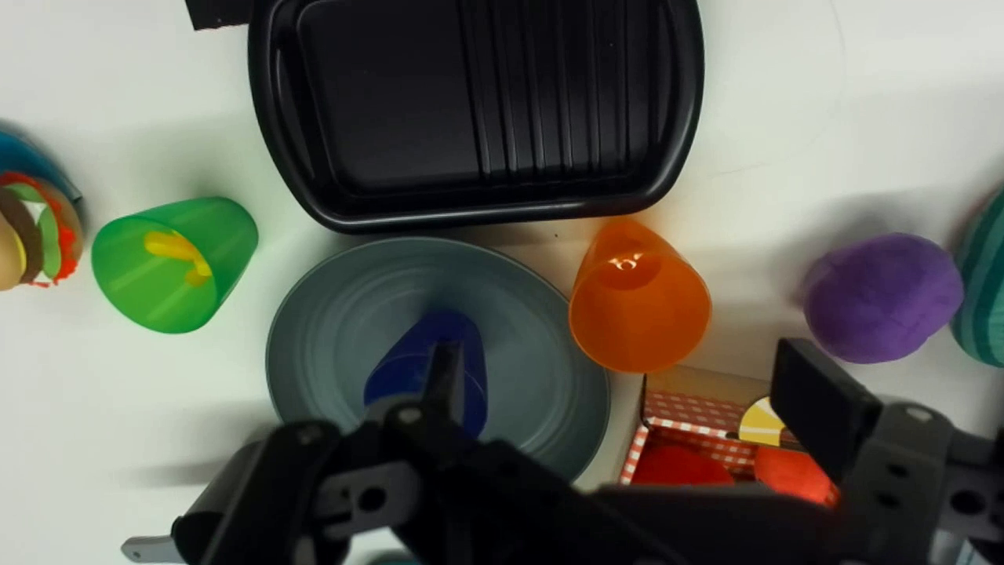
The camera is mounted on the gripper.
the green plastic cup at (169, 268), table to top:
79 mm
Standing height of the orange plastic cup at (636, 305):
74 mm
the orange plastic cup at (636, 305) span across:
81 mm
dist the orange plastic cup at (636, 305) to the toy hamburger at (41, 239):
397 mm
